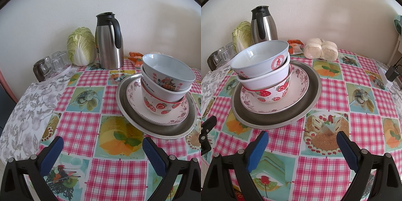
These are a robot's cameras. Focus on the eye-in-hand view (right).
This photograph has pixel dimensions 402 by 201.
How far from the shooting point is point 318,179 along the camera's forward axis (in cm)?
14.5

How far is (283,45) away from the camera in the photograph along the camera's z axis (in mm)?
160

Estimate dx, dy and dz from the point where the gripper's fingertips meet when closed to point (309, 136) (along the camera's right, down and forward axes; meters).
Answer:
(0.017, 0.038, 0.077)

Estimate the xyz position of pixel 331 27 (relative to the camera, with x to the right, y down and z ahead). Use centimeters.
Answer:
(16.6, -42.1, 40.2)

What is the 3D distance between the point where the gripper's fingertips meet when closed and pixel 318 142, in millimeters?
92

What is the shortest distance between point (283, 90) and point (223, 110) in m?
0.24

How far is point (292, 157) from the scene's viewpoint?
0.574ft

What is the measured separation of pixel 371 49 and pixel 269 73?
26.24 inches

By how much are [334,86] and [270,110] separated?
0.21 m

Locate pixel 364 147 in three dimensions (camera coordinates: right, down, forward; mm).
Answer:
(160, 117, 177)

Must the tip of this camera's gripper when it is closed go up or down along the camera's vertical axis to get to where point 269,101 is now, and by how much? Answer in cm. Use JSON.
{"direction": "up", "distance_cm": 4.2}

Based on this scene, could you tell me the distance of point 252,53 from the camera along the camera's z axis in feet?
0.56

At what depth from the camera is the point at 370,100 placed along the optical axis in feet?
0.85

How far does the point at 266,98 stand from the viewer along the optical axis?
0.18m

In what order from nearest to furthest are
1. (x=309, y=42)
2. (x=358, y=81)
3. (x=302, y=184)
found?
(x=302, y=184) < (x=358, y=81) < (x=309, y=42)

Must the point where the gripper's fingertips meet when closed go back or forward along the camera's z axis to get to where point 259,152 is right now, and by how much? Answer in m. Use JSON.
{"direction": "back", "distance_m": 0.050}

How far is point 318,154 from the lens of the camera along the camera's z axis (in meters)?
0.18

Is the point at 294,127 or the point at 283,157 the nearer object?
the point at 283,157

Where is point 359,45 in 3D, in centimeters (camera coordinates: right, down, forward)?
(36.4, -35.6, 44.2)

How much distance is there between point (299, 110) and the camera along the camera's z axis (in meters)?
0.17

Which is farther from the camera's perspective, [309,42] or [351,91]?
[309,42]

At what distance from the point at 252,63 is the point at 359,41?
60.0 cm

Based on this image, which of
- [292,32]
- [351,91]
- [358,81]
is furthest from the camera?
[292,32]

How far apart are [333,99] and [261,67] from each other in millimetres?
210

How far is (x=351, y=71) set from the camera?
337mm

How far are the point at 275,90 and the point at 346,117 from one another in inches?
7.33

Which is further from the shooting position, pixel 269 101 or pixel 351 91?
pixel 351 91
